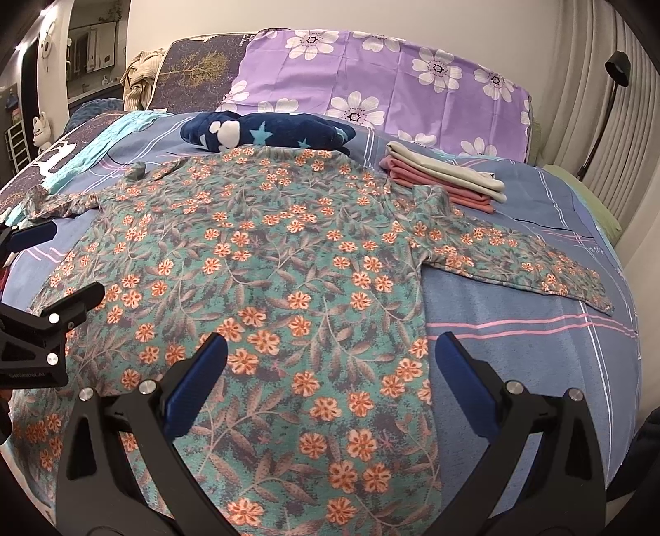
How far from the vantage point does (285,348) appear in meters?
0.179

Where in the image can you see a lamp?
[611, 99]

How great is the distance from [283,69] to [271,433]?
126.1 centimetres

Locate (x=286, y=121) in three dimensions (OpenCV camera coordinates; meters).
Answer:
(-0.088, -0.268, 0.428)

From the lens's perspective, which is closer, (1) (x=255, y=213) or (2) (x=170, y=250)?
(2) (x=170, y=250)

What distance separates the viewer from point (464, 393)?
79 mm

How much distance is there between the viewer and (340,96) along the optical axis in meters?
0.929

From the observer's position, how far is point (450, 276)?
255mm

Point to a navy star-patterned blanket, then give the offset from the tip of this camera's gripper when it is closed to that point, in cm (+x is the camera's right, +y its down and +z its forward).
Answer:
(268,130), offset (-12.3, -28.9, 30.3)

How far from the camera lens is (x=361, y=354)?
184mm

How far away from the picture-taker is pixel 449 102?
90.4 centimetres

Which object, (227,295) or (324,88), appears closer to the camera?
(227,295)

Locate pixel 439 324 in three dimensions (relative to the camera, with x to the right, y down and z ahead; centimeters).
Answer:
(9.9, 5.7, 21.2)

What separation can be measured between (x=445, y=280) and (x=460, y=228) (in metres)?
0.097

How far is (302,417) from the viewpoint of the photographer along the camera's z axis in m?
0.140

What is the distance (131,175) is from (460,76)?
1.329 metres

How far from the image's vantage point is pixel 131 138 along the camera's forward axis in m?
0.513

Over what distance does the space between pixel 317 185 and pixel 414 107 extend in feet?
2.903

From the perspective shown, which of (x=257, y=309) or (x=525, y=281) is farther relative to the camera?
(x=525, y=281)
